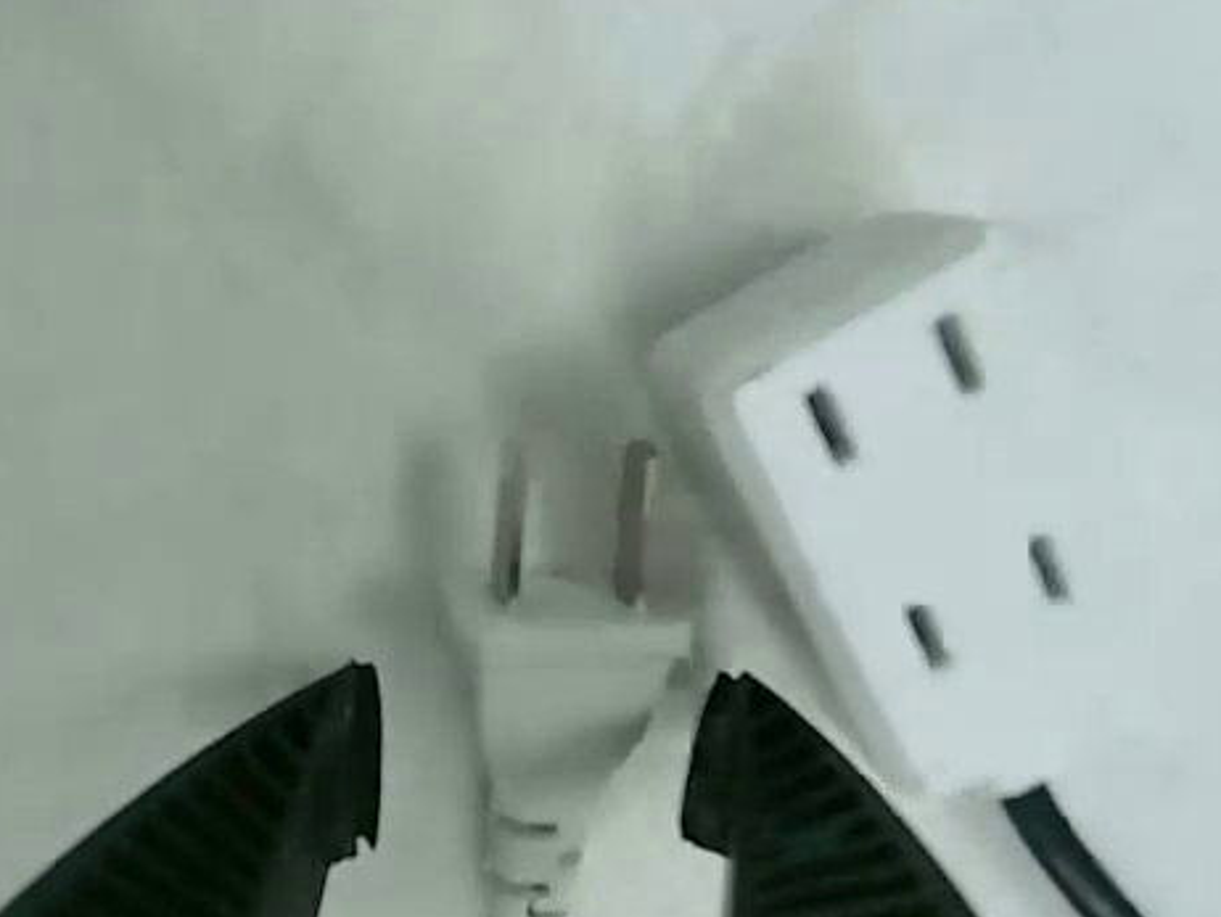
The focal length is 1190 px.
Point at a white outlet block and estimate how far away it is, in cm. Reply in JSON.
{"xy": [868, 397], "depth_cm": 9.8}
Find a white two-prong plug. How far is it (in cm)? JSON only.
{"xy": [574, 656], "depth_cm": 11.7}
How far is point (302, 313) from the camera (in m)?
0.118
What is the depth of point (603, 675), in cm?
11.8
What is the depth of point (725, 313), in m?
0.114
